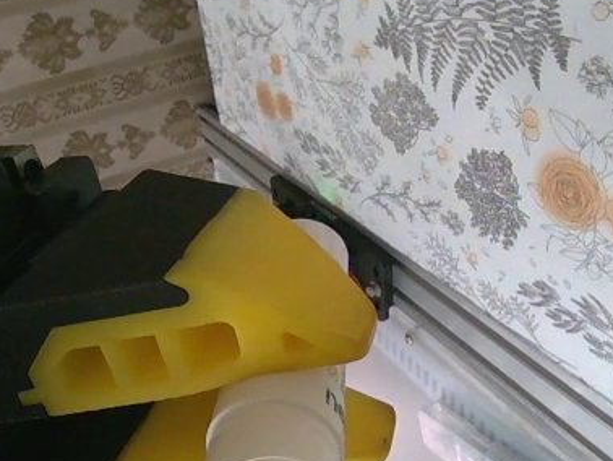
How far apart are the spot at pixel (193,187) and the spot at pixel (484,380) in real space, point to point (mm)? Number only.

378

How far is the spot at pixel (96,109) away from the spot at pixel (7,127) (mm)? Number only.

106

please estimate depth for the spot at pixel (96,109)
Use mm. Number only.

766

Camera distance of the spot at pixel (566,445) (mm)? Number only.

404

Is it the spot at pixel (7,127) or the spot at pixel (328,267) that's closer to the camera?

spot at pixel (328,267)

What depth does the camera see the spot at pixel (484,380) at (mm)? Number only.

462

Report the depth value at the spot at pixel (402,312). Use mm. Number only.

533

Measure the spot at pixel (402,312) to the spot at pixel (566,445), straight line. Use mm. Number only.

169

